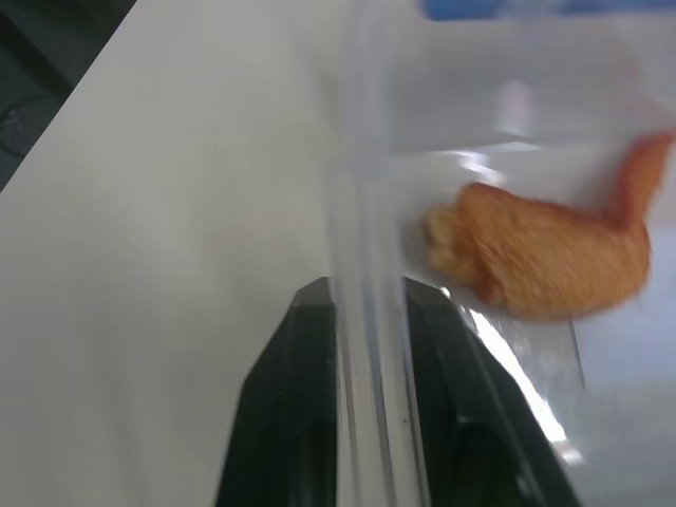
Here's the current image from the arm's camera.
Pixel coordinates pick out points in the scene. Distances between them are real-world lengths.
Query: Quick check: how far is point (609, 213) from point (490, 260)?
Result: I'd say 45 millimeters.
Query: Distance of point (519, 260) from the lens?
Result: Maybe 115 millimeters.
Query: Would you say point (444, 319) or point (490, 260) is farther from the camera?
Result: Farther: point (490, 260)
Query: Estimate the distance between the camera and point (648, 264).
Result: Approximately 120 millimeters.
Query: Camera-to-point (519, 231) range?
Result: Looks like 117 millimeters.
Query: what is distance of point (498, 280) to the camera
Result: The depth is 114 millimeters.
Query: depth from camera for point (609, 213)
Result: The camera is 127 millimeters from point (609, 213).
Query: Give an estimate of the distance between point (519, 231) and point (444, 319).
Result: Somewhere around 56 millimeters.
